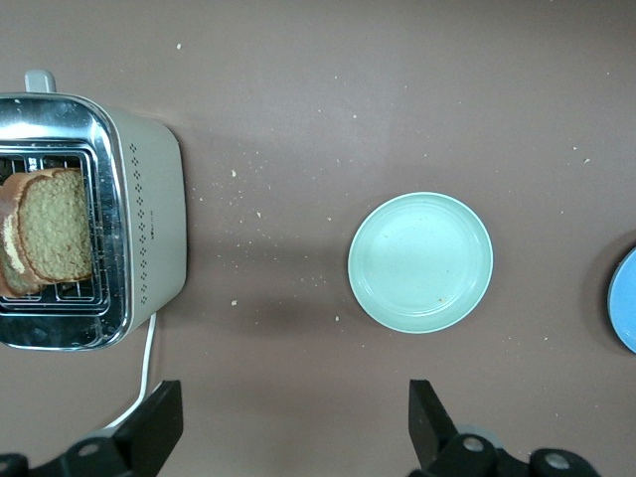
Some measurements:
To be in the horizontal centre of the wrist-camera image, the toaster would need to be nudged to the right.
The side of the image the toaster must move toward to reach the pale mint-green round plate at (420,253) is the right.
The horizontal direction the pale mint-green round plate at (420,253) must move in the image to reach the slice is left.
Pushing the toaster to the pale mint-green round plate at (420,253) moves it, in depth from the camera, farther
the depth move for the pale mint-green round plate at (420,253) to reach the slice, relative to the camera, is closer
